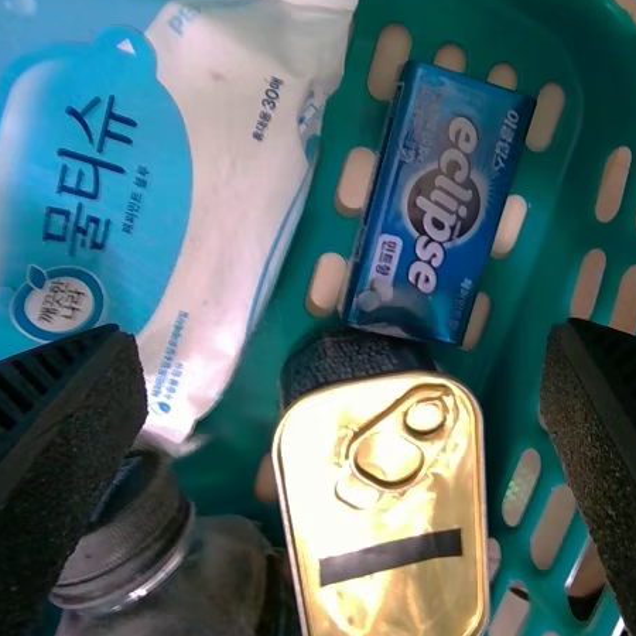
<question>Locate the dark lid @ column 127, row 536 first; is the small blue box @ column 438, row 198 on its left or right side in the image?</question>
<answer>Right</answer>
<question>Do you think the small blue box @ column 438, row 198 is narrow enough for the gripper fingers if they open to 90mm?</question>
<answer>Yes</answer>
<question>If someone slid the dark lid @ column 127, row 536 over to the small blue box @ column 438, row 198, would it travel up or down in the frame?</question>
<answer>Up</answer>
